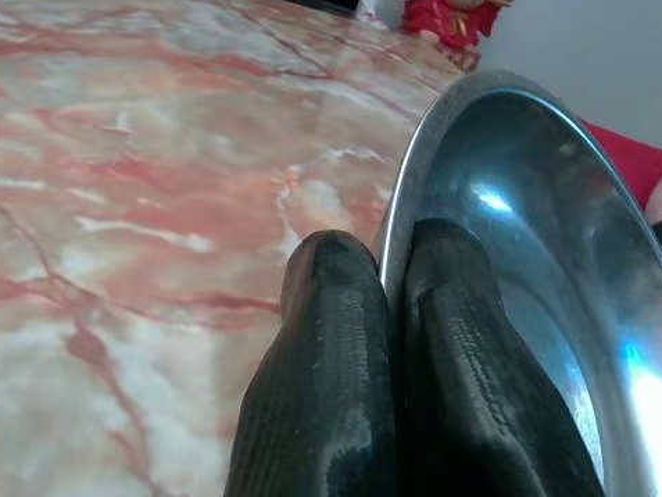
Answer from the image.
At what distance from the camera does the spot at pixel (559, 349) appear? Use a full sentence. Relative to the camera, the spot at pixel (559, 349) sits at a depth of 19.2 cm.
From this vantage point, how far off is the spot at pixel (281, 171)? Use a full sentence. Seen from the camera, the spot at pixel (281, 171) lies at a depth of 41.7 cm.
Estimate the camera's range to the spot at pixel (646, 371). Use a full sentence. Seen from the camera, the spot at pixel (646, 371) lies at a depth of 20.4 cm.
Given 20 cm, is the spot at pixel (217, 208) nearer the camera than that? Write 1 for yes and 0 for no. 0
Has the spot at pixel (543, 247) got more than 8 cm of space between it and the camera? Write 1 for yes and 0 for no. 1
